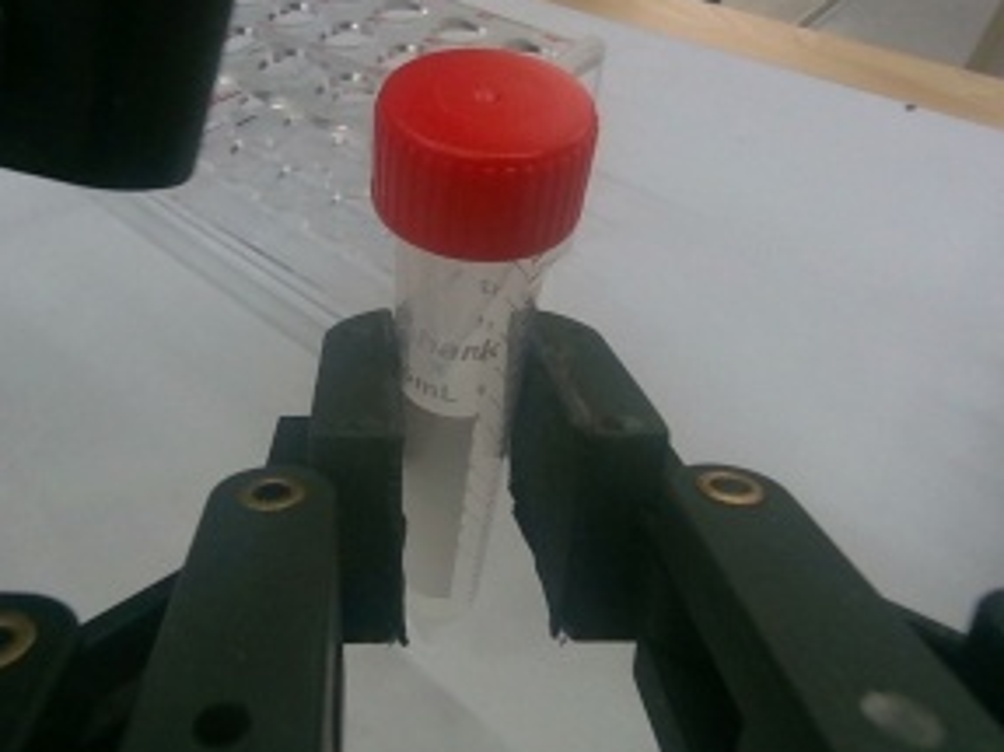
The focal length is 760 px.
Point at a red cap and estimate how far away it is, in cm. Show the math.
Location: (488, 117)
Edge pixels: (374, 149), (591, 161)
Apparent size = √((591 − 374)² + (161 − 149)²) = 217 px
Physical size ≈ 1.7 cm
Distance from the camera = focal length × physical size ÷ apparent size = 760 × 1.7 ÷ 217 = 6.0 cm
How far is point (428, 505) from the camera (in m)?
0.095
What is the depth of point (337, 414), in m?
0.075
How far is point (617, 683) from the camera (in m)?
0.168
